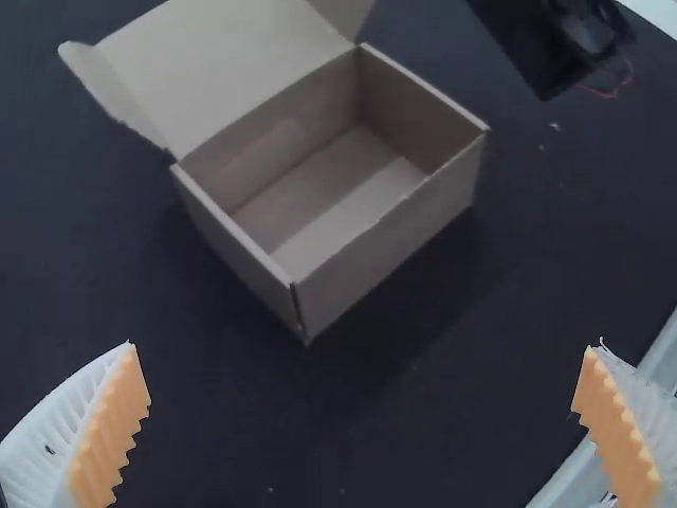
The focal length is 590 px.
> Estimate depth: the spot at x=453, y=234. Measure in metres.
0.439 m.
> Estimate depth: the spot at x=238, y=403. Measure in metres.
0.375 m.
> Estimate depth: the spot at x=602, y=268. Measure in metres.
0.424 m.
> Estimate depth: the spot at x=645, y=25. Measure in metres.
0.591 m.
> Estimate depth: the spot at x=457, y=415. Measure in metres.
0.371 m.
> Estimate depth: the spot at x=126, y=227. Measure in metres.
0.444 m.
